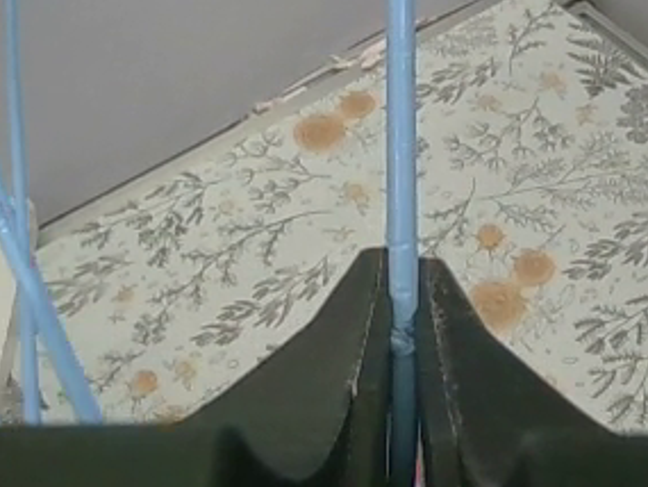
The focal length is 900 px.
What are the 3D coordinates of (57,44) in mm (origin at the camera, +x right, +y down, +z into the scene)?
(-175, -132, 598)

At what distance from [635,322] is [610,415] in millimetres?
70

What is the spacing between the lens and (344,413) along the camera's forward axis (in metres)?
0.09

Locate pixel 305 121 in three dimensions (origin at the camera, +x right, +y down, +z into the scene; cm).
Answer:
(-1.4, -9.7, 70.7)

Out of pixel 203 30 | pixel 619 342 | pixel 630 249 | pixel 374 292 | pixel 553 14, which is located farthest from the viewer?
pixel 553 14

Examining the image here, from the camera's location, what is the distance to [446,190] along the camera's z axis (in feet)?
2.15

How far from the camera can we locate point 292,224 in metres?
0.65

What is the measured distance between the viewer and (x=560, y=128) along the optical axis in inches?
26.81

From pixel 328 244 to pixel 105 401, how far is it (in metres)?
0.18

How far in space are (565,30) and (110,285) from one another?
0.43m

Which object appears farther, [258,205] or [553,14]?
[553,14]

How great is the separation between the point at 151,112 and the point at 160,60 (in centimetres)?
4.6

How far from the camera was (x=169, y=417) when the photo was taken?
57.3 centimetres

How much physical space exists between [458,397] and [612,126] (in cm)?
63.7

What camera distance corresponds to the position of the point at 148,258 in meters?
0.65

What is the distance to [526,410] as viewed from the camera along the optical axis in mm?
83

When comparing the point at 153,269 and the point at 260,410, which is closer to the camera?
the point at 260,410

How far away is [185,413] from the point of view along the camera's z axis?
0.57 meters

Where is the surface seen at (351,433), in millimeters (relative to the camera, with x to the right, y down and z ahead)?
(3, 18, 86)

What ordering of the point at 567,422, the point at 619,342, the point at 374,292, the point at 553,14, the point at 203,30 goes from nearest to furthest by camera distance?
the point at 567,422
the point at 374,292
the point at 619,342
the point at 203,30
the point at 553,14

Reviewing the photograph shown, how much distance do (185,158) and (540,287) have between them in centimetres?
28.9

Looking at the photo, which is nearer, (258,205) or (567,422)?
(567,422)

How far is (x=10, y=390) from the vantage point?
0.59 m
